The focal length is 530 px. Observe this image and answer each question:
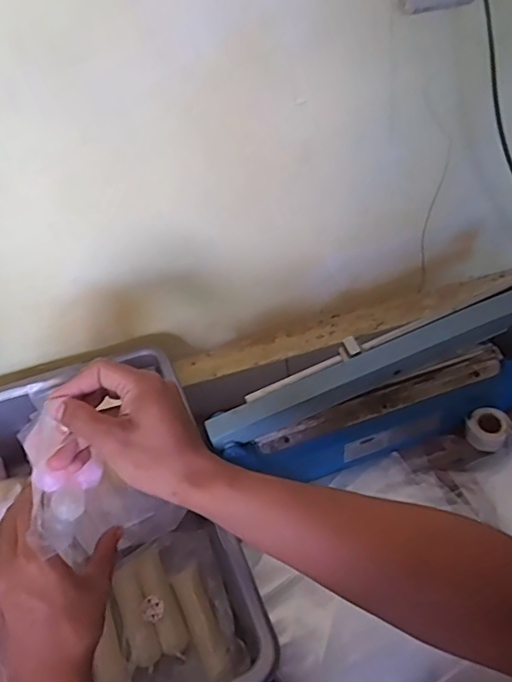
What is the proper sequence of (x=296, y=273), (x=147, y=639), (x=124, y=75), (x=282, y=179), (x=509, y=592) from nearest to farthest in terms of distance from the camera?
(x=509, y=592), (x=124, y=75), (x=147, y=639), (x=282, y=179), (x=296, y=273)

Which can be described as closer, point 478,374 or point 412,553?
point 412,553

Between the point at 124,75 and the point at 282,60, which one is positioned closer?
the point at 124,75

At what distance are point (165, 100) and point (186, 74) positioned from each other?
0.092ft

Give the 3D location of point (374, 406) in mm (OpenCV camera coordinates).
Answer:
(134, 76, 606)

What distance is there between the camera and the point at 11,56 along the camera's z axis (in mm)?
428

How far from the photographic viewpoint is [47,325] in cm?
60.7

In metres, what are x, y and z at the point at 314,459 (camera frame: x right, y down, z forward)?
(0.067, 0.137, 0.607)

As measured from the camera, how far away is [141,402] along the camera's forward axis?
1.285ft

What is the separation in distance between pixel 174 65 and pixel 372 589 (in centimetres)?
44.8

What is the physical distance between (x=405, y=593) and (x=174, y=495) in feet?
0.57

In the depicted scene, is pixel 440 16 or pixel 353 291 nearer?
pixel 440 16

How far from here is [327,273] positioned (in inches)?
27.41

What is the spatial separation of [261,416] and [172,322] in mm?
179

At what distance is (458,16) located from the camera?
51.8 centimetres

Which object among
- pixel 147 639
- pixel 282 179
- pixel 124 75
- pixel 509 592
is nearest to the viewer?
pixel 509 592

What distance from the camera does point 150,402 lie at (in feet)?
1.28

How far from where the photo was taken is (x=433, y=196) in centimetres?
66.2

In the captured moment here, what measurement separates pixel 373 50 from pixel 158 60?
204 millimetres

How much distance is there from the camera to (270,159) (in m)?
0.57

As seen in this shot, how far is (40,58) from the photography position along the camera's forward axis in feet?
1.43

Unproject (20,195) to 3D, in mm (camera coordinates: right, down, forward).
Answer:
(-221, -135, 505)

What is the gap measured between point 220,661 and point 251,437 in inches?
8.42
